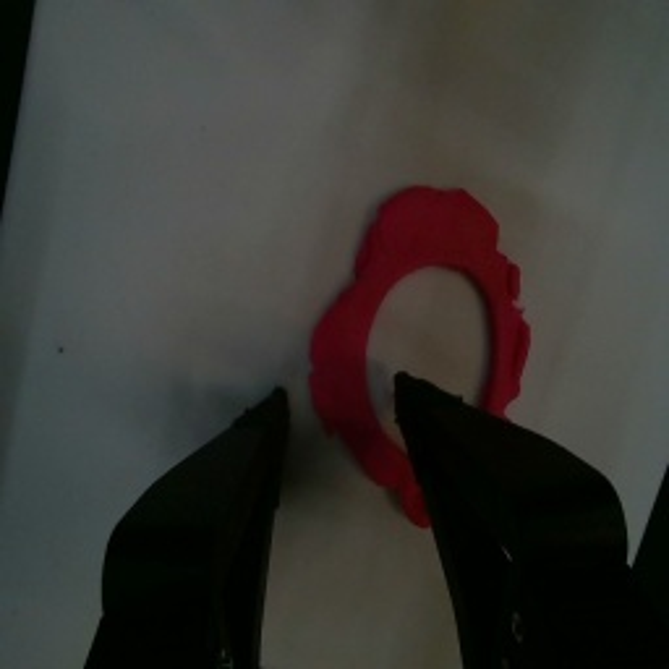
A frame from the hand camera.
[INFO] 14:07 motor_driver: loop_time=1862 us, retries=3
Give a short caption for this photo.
Gripper reaching for a red ring
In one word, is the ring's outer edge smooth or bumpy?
Bumpy
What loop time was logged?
1862 us
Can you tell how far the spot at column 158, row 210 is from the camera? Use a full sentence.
The picture puts the spot at column 158, row 210 at a depth of 13 cm.
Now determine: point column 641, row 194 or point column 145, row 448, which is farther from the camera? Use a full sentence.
Seen from the camera, of point column 641, row 194 and point column 145, row 448 the further one is point column 641, row 194.
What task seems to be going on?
A gripper seems to be about to grasp a ring-shaped object on a pale surface.
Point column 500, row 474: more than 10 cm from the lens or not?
nope
